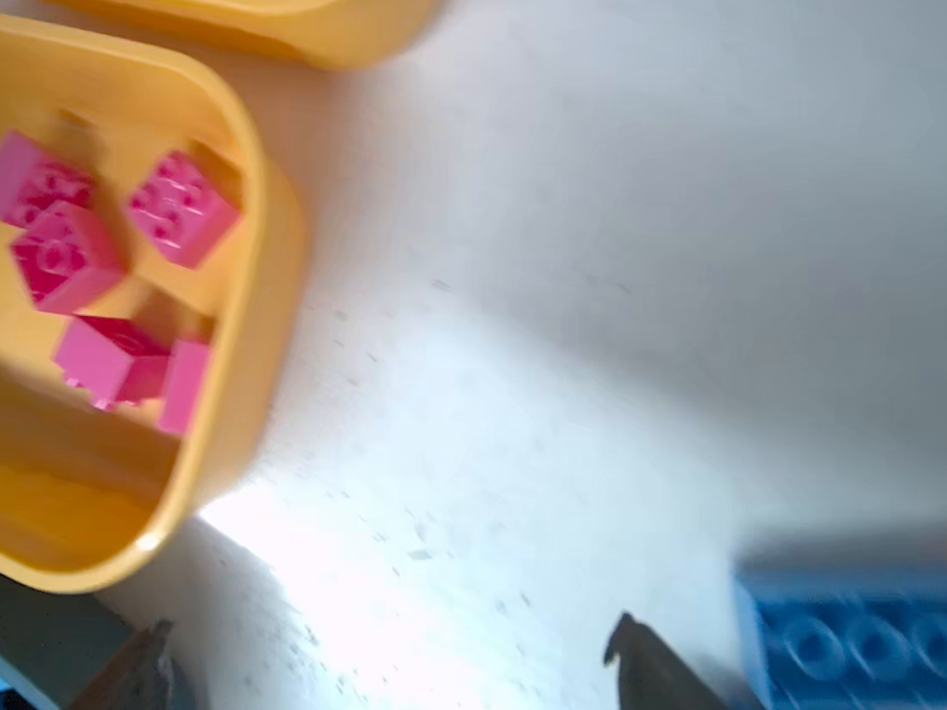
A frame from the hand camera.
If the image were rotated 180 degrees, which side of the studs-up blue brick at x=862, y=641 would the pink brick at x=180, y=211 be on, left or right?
right
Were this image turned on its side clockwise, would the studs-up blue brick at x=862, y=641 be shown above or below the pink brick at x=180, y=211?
below
